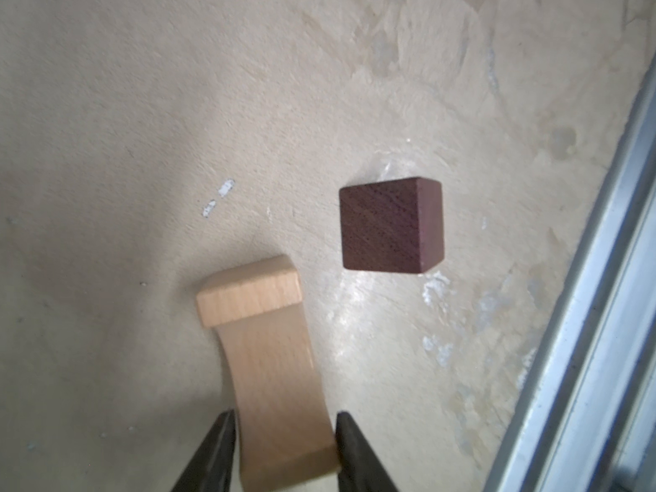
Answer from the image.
The scene depth at the dark brown cube at x=390, y=225 is 0.100 m.
From the lens, pixel x=172, y=59 is about 0.093 m away.
The estimated distance from pixel x=566, y=69 to the dark brown cube at x=390, y=225 is 0.098 m.
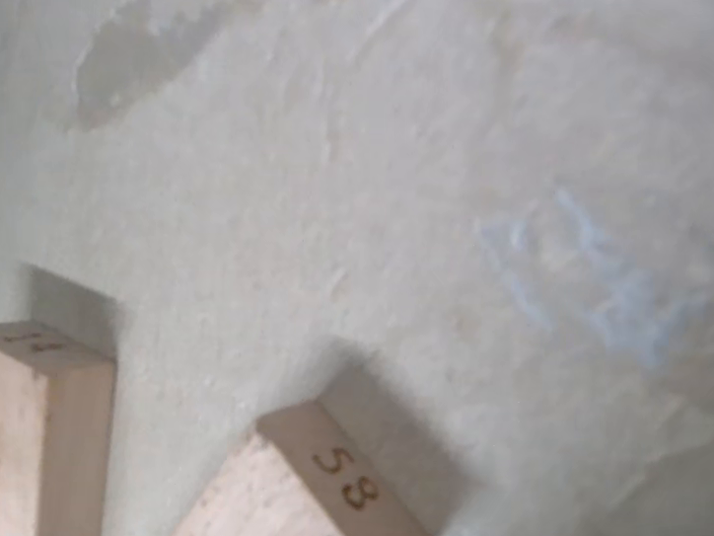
The scene depth at pixel x=546, y=99 is 0.077 m.
From the lens, pixel x=621, y=180 is about 0.073 m away.
The estimated distance from pixel x=546, y=99 to pixel x=512, y=187 is 0.009 m.
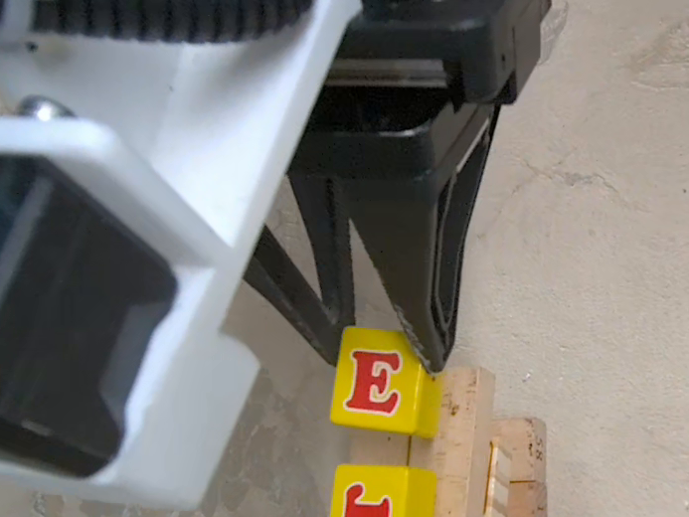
The scene depth at the pale natural-wood rectangular bars at x=459, y=479 is 0.221 m.
From the lens, pixel x=39, y=187 is about 0.091 m away.
The estimated distance from the pale natural-wood rectangular bars at x=459, y=479 to pixel x=542, y=430 is 0.058 m.
